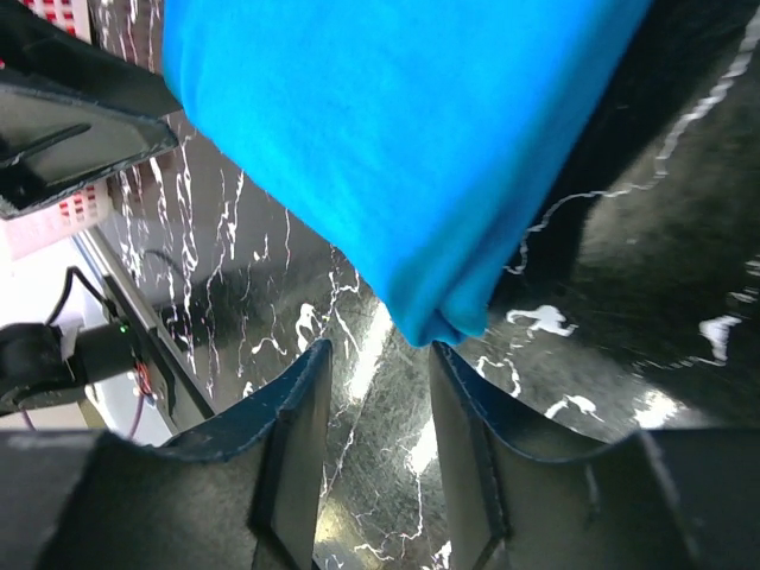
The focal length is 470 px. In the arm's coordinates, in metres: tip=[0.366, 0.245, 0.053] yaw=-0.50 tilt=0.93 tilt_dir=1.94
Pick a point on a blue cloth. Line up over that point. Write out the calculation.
Blue cloth: pixel (412, 127)
Where the gripper would land: (401, 341)
Gap right in the image ~ 0.010 m
Gap up in the image ~ 0.068 m
Image right, in the arm's axes = (cos(yaw), sin(yaw)) = (cos(-0.50), sin(-0.50)) = (0.878, -0.479)
Image up, in the arm's axes = (-sin(yaw), cos(yaw)) = (0.479, 0.878)
Move = gap right * image right + gap up * image up = 0.010 * (0.878, -0.479) + 0.068 * (0.479, 0.878) = (0.041, 0.055) m
New position = tip + move = (0.366, 0.245) + (0.041, 0.055) = (0.407, 0.300) m
Distance to move = sqrt(0.041**2 + 0.055**2) = 0.069 m
Lined up before moving (within 0.02 m)? 0.069 >= 0.02, so no
